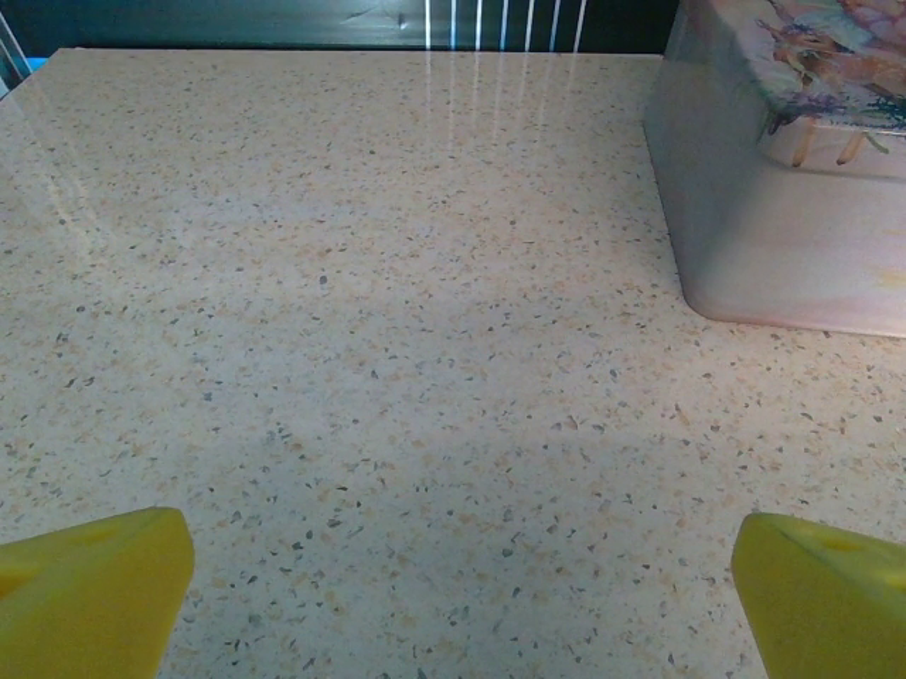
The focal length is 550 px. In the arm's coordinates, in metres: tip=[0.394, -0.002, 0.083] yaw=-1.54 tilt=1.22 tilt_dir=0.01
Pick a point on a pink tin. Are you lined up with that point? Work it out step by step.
Pink tin: pixel (775, 119)
Going straight down, the gripper lands at: (450, 652)
Gap right in the picture ≈ 0.098 m
Gap up in the picture ≈ 0.129 m
Picture right, in the arm's axes = (cos(yaw), sin(yaw)) = (cos(-1.54), sin(-1.54)) = (0.031, -1.000)
Picture up, in the arm's axes = (-sin(yaw), cos(yaw)) = (1.000, 0.031)
Move = gap right × picture right + gap up × picture up = 0.098 × (0.031, -1.000) + 0.129 × (1.000, 0.031) = (0.132, -0.094) m
New position = tip + move = (0.394, -0.002) + (0.132, -0.094) = (0.526, -0.096) m
Distance to move = √(0.132² + (-0.094)²) = 0.162 m
Lined up (within 0.02 m)? 0.162 ≥ 0.02, so no
